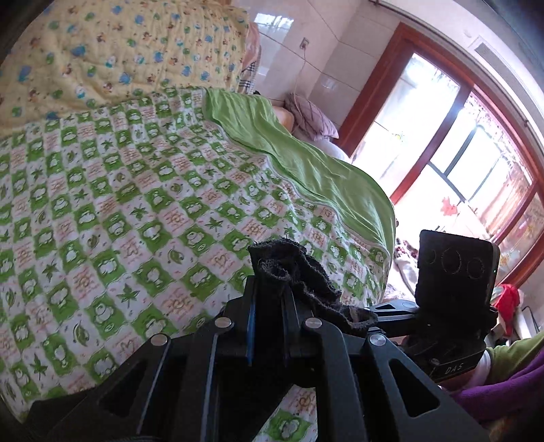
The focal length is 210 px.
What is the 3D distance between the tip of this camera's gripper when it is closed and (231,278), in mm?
138

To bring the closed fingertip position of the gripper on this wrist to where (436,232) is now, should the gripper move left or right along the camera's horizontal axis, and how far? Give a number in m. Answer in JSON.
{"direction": "right", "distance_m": 0.155}

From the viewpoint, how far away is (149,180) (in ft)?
1.01

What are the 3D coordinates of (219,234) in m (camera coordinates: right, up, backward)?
(-0.070, -0.009, -0.300)

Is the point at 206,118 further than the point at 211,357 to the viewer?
Yes

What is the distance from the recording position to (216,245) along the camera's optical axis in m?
0.28

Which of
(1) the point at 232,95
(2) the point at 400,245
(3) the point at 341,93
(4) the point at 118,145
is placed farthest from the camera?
(3) the point at 341,93

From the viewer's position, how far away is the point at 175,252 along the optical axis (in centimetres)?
25.7

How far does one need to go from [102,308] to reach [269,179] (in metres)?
0.39

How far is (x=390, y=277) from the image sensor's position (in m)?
1.04

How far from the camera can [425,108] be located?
1.28m

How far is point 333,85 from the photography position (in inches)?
59.57

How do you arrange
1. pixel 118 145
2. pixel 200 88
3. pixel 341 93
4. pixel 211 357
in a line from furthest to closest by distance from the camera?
1. pixel 341 93
2. pixel 200 88
3. pixel 118 145
4. pixel 211 357

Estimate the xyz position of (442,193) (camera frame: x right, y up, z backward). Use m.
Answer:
(2.578, 0.509, -2.246)

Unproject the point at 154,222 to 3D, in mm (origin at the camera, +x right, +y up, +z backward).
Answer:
(-162, 8, -271)

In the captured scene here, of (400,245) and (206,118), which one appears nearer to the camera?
(206,118)

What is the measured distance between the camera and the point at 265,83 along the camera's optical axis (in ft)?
3.68

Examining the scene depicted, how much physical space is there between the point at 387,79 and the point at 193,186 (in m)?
1.93

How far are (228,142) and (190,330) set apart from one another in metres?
0.45

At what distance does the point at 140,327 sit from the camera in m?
0.18

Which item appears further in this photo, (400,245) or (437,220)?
(437,220)

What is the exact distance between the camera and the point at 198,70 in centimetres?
47.8

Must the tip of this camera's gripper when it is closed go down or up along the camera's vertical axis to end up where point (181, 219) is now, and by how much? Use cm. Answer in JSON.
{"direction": "up", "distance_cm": 4.8}

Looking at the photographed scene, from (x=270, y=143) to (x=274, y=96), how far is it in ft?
3.29

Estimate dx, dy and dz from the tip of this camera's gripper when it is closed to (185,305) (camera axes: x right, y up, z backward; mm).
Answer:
(-94, -53, -85)

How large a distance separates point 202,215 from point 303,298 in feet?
0.81

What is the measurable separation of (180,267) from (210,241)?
0.198ft
